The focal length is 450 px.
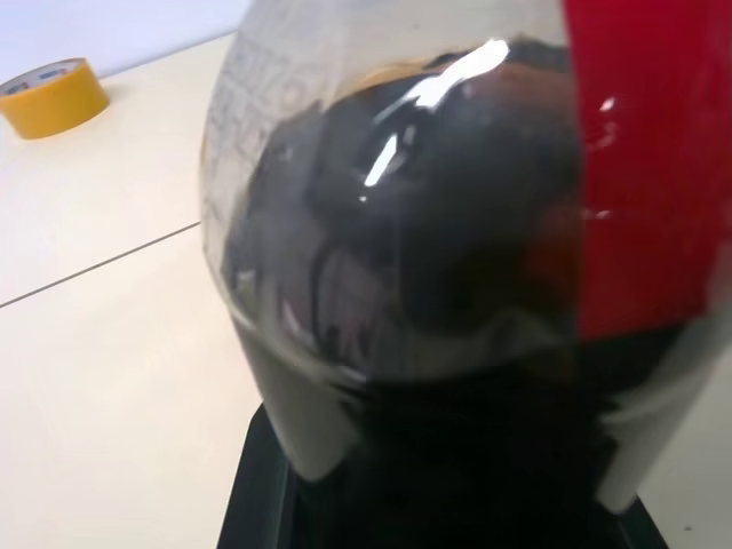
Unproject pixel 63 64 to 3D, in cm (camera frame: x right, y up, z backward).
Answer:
(-28.6, 20.2, -42.5)

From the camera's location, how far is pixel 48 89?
1.250 feet

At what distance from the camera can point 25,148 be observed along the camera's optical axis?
1.313 ft

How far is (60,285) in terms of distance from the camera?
0.779 feet

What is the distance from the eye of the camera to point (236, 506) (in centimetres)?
6.7

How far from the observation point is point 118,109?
0.421 metres

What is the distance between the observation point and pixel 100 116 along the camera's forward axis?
41.7cm

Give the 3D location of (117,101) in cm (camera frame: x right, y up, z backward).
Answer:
(-24.2, 17.3, -43.9)

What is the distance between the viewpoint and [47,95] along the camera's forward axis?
382 millimetres

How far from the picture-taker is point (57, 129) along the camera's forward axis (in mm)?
401

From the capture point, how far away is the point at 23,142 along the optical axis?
41.0 cm

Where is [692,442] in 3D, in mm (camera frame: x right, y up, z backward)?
(103, -52, -141)

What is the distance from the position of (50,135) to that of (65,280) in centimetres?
24.0
